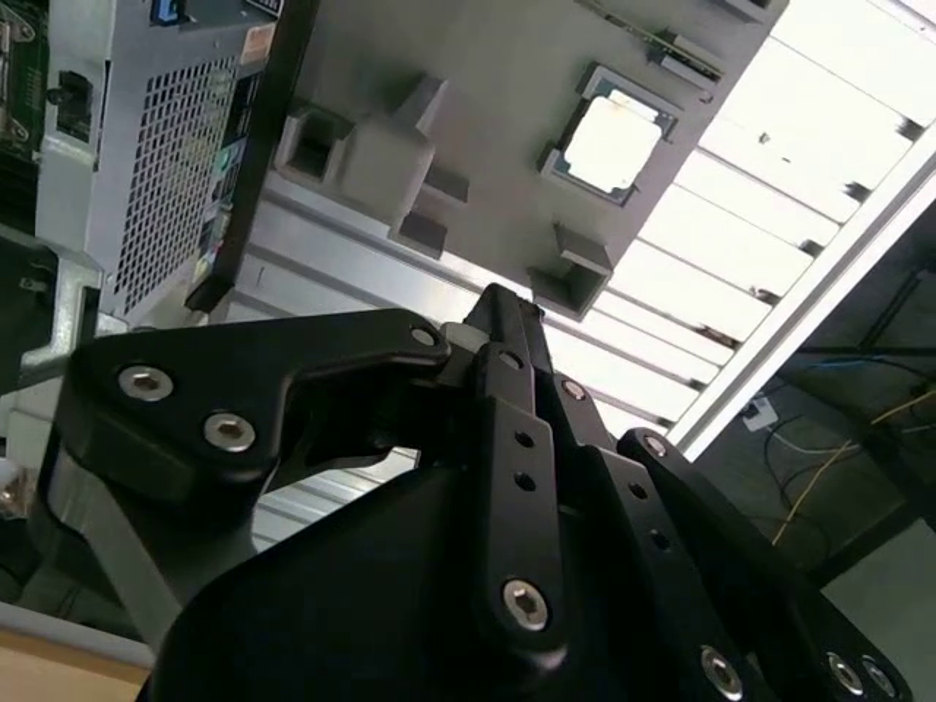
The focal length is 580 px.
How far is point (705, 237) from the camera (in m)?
0.362
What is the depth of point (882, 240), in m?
0.355
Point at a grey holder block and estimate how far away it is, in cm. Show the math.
Location: (571, 296)
Edges: (552, 309), (589, 239)
Size in the image = √((589 − 552)² + (309 − 239)²) = 79 px
Physical size ≈ 4.8 cm
Distance = focal length × physical size ÷ size in the image = 580 × 4.8 ÷ 79 = 35.2 cm
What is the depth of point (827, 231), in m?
0.356
